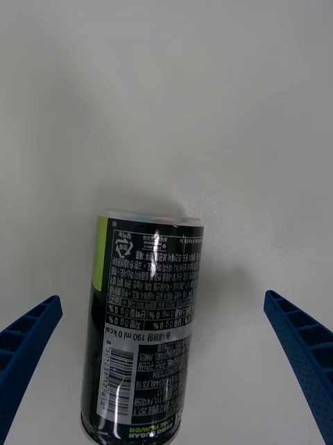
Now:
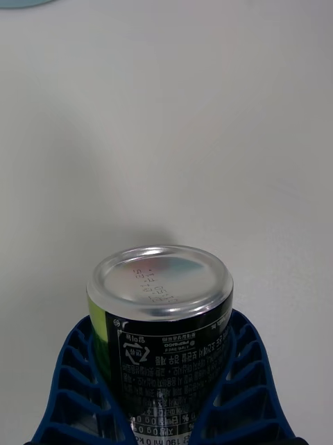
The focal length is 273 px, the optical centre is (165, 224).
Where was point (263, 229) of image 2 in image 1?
[293, 240]
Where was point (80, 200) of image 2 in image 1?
[115, 176]
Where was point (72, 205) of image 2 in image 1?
[107, 180]
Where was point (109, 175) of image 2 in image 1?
[150, 156]
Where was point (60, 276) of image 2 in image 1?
[85, 249]
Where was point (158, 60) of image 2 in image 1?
[222, 41]
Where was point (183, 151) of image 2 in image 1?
[229, 146]
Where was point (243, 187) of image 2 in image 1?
[281, 194]
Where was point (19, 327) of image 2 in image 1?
[36, 293]
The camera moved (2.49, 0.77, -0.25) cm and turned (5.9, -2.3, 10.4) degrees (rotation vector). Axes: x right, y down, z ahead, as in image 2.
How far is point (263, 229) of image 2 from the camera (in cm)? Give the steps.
Match in image 1: (293, 240)
Lens distortion: small
Corrected for the turn = (293, 240) rotated by (-5.9, 2.3, -10.4) degrees = (311, 244)
Disparity in x = 311 - 263 = 48 px
Pixels from centre = 311 - 165 = 146 px
Depth = (focal length * move right - pixels from centre * move ahead) / disparity = (273 * 2.49 - 146 * (-0.25)) / 48 = (679.77 - (-36.5)) / 48 = 716.27 / 48 = 14.9 cm
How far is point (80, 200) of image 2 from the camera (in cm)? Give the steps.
Match in image 1: (115, 176)
Lens distortion: small
Corrected for the turn = (115, 176) rotated by (-5.9, 2.3, -10.4) degrees = (122, 213)
Disparity in x = 122 - 80 = 42 px
Pixels from centre = 122 - 165 = -43 px
Depth = (focal length * move right - pixels from centre * move ahead) / disparity = (273 * 2.49 - (-43) * (-0.25)) / 42 = (679.77 - 10.75) / 42 = 669.02 / 42 = 15.9 cm
